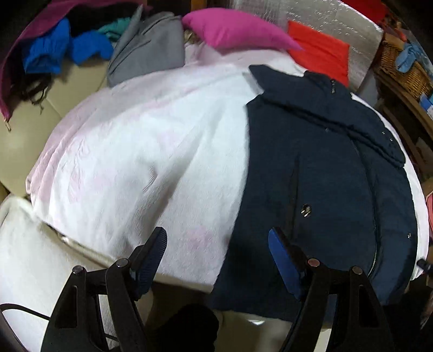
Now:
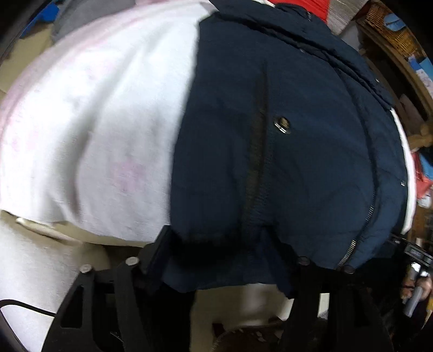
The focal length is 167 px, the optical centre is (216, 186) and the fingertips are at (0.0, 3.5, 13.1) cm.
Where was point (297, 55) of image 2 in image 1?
[322, 137]
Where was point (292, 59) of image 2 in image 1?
[319, 143]
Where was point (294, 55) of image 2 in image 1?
[320, 138]
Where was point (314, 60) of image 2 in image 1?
[336, 138]
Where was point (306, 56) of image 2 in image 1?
[330, 136]
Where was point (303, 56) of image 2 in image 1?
[328, 136]
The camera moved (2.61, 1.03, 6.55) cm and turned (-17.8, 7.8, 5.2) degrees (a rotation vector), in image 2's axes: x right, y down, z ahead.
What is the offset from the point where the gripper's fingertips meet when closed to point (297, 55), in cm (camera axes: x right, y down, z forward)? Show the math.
Match in image 1: (322, 137)
Lens distortion: too large to triangulate
Depth by eye ≈ 14.3 cm
Right of the camera ≈ 10.2 cm
Down from the camera ≈ -16.4 cm
Offset = (right, down, depth) - fingertips = (10.2, -16.4, 14.3) - (0.0, 3.5, 13.1) = (10.2, -19.9, 1.2) cm
Is that point where the fingertips would close? no
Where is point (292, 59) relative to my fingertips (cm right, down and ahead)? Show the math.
Match in image 1: (319, 143)
Lens distortion: too large to triangulate
Depth by eye ≈ 13.6 cm
Right of the camera ≈ 8.9 cm
Down from the camera ≈ -14.7 cm
Offset = (right, down, depth) - fingertips = (8.9, -14.7, 13.6) - (0.0, 3.5, 13.1) = (8.9, -18.2, 0.5) cm
Is that point where the fingertips would close? no
